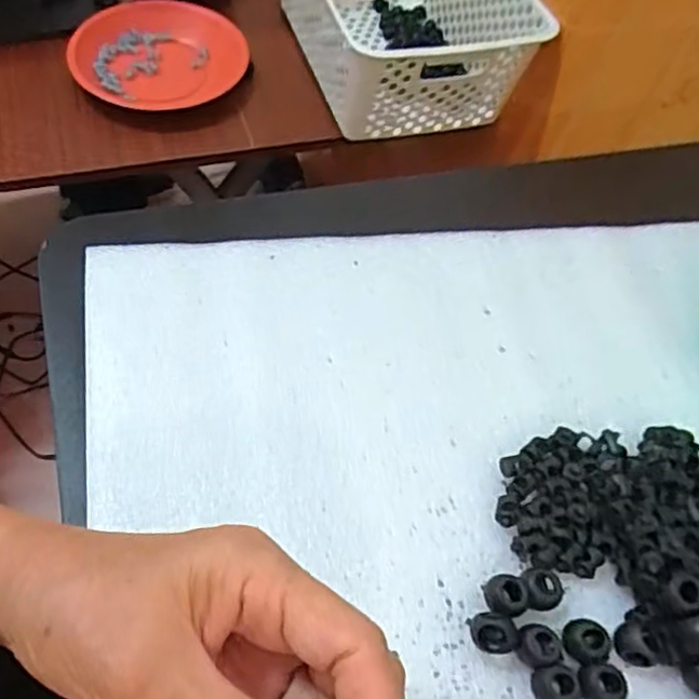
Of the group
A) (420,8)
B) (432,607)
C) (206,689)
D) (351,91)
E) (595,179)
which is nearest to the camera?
(206,689)

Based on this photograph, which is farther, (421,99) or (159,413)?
(421,99)

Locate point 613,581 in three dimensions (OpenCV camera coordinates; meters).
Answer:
(0.098, 0.092, 0.295)

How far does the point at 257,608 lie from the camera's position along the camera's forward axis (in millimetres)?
193

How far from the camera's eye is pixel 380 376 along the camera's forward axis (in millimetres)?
332

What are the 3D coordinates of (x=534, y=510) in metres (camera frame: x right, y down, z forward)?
(0.070, 0.066, 0.299)

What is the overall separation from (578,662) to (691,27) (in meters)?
0.532

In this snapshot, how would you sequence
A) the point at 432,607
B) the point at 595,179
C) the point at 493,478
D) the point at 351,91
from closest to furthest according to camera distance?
1. the point at 432,607
2. the point at 493,478
3. the point at 595,179
4. the point at 351,91

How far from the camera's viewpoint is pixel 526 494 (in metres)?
0.305

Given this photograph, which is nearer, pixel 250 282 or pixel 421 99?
pixel 250 282

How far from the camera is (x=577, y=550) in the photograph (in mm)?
290

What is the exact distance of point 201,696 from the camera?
6.92 inches

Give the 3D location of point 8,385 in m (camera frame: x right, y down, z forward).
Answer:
(-0.591, 0.061, 1.090)

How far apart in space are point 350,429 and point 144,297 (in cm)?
11.8

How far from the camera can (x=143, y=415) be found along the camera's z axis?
29.4 centimetres

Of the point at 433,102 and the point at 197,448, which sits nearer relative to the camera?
the point at 197,448

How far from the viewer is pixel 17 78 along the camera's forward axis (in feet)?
2.434

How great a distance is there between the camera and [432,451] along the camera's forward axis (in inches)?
12.39

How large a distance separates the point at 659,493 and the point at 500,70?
1.825 ft

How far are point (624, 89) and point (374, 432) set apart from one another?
521 mm

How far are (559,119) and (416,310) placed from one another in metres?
0.512

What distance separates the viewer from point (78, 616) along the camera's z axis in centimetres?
18.4

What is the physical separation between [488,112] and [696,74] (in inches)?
8.95
